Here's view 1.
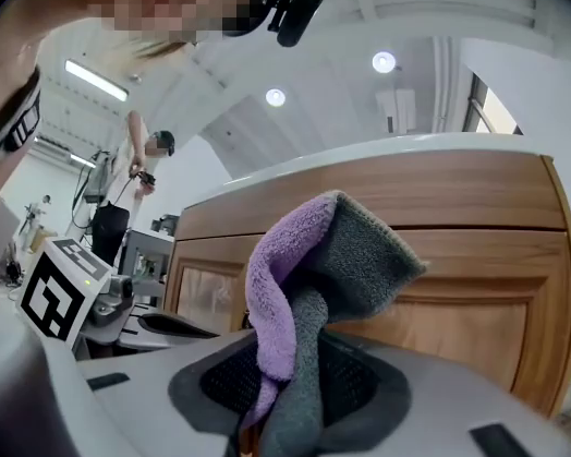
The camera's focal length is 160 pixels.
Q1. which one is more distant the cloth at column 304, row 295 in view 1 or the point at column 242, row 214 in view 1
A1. point at column 242, row 214 in view 1

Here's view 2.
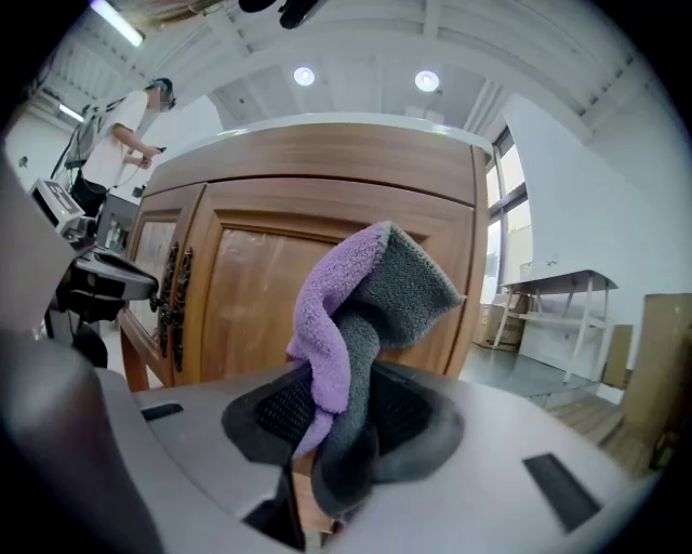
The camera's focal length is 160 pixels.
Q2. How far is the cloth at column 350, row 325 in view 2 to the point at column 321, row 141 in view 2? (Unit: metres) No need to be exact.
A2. 0.16

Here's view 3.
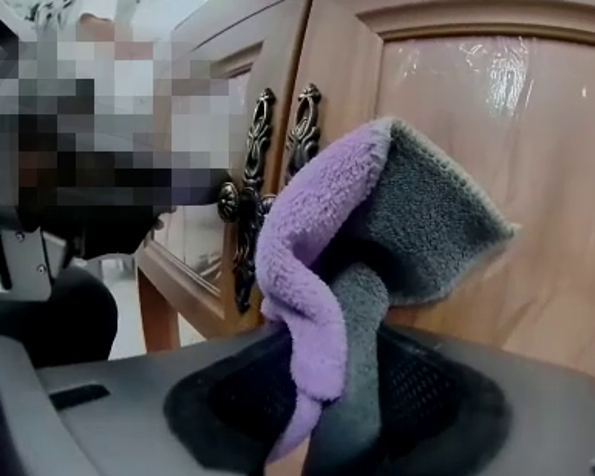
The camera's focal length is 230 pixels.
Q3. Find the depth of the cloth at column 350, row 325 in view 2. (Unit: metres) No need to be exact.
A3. 0.09

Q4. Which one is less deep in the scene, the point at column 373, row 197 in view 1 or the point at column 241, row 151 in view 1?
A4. point at column 373, row 197 in view 1

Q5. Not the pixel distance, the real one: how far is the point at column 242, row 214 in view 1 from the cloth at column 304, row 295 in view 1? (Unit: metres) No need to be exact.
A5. 0.15

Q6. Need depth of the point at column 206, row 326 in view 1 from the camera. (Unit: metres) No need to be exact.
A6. 0.19

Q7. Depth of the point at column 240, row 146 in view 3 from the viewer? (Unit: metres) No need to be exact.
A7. 0.15

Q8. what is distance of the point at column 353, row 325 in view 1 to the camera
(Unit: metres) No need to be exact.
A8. 0.11

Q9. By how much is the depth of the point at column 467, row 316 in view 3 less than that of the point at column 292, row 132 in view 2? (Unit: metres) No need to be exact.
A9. 0.04

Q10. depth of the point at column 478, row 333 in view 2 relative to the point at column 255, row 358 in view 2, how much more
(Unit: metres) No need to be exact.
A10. 1.32

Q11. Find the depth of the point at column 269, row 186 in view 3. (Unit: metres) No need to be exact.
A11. 0.13

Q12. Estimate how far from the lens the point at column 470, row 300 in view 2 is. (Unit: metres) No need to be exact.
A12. 0.10

